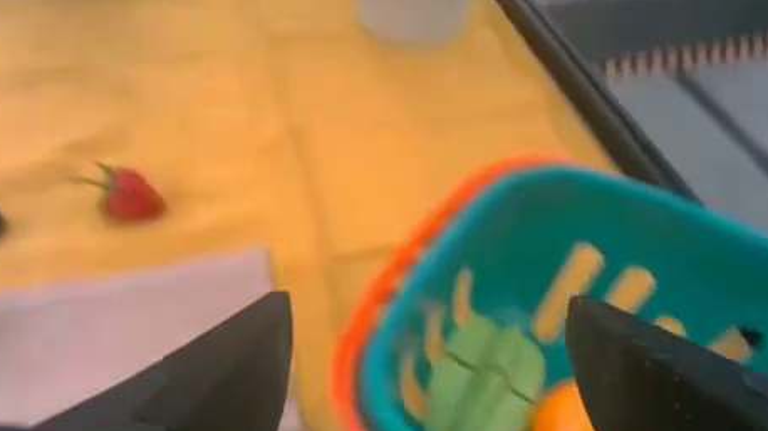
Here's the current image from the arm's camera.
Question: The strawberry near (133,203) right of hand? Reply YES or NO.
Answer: NO

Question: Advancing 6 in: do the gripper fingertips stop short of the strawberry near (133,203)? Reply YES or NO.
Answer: YES

